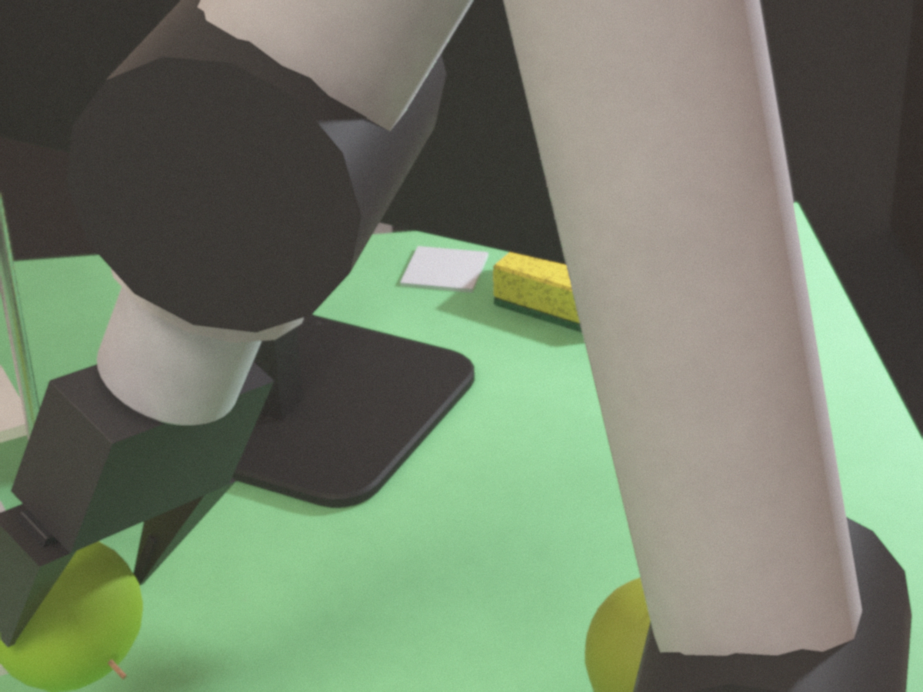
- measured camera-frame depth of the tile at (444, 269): 131.6 centimetres
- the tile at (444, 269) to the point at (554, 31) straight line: 71.8 centimetres
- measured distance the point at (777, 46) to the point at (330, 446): 290.1 centimetres
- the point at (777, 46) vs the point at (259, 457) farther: the point at (777, 46)
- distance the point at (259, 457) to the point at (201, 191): 48.6 centimetres
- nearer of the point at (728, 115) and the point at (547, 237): the point at (728, 115)
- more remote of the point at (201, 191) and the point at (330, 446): the point at (330, 446)
